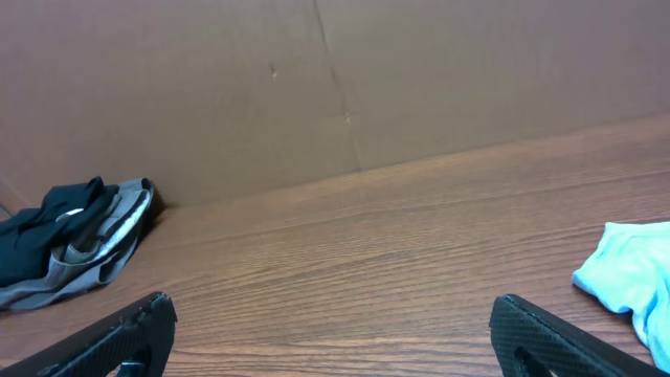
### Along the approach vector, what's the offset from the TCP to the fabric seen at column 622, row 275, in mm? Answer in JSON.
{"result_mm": 146}

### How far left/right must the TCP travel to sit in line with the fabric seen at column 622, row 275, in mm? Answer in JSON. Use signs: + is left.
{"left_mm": -233}

